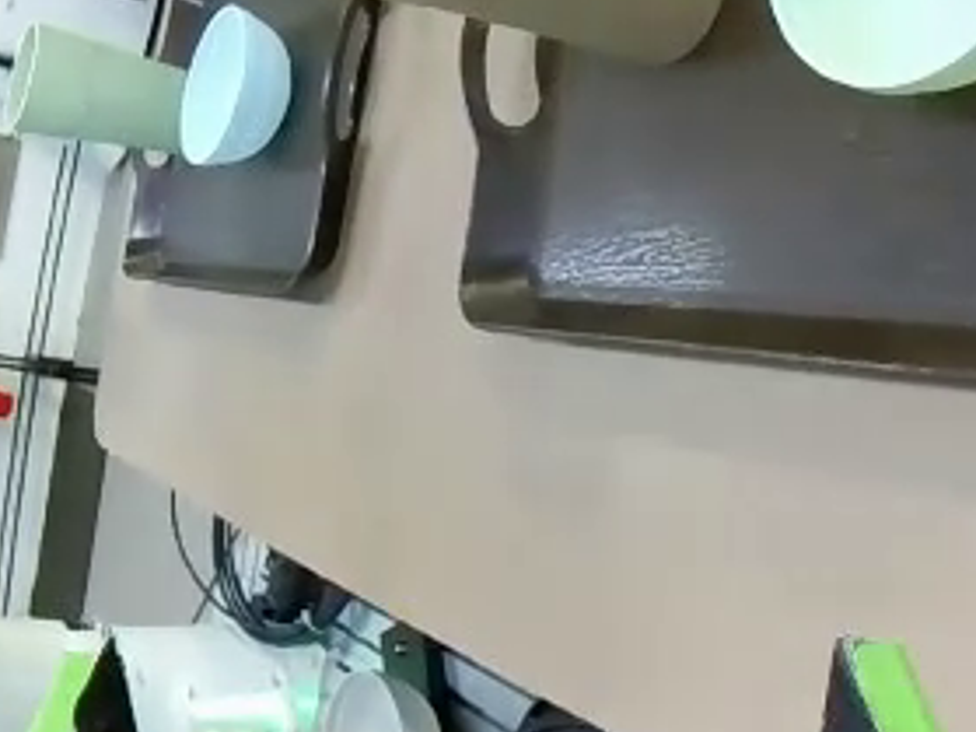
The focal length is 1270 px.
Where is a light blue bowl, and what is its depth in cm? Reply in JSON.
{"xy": [239, 75], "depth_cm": 82.3}
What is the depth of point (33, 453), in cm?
446.6
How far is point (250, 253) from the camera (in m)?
0.902
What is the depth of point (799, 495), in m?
0.441
